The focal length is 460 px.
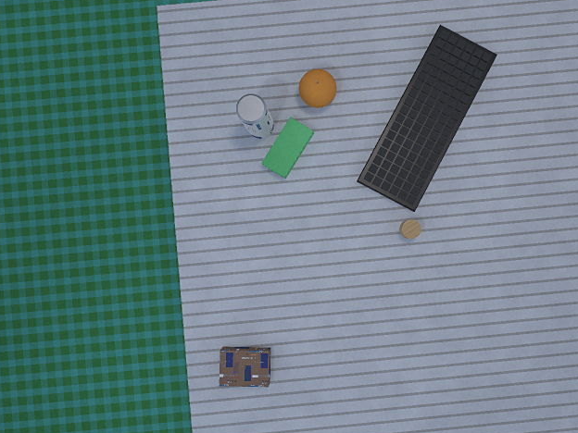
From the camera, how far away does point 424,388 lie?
0.891m

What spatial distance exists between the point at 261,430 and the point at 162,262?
100.4 centimetres

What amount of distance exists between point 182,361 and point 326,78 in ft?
4.275

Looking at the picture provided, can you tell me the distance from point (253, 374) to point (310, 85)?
56.1 centimetres

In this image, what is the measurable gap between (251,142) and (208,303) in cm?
33.1

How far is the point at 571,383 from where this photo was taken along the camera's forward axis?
871mm

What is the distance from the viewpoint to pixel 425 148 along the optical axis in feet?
2.927

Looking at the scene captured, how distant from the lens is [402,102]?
898 millimetres

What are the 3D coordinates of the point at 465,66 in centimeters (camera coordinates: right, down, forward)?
(35.2, -30.1, 89.2)

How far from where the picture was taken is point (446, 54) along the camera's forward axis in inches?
35.12

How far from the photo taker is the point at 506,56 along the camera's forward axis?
2.954ft

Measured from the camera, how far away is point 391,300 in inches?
35.48

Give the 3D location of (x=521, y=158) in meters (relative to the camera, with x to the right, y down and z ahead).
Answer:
(0.467, -0.117, 0.892)

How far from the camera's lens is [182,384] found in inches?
69.52

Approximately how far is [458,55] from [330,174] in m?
0.348

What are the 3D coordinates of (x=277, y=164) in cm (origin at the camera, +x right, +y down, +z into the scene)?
(-2.2, -10.3, 90.1)

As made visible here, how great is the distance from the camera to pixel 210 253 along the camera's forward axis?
92.9cm

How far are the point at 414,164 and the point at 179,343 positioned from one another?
1.246 meters
